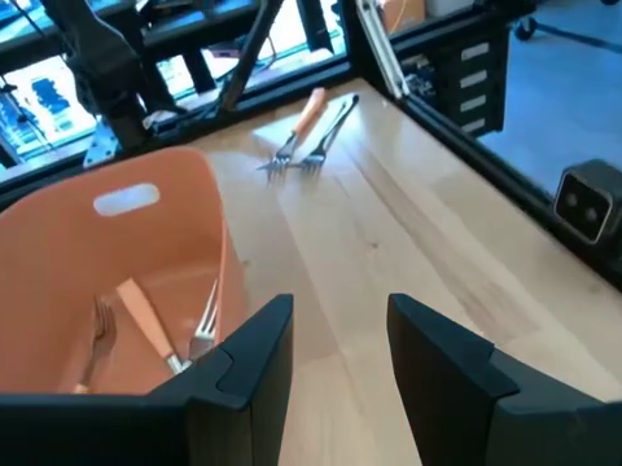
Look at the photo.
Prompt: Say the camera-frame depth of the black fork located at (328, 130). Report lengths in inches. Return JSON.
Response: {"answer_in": 21.5}

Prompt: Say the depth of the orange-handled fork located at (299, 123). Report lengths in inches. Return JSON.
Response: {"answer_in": 22.4}

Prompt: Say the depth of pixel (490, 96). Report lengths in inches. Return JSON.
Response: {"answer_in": 28.0}

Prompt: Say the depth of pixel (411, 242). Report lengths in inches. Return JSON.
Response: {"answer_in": 14.4}

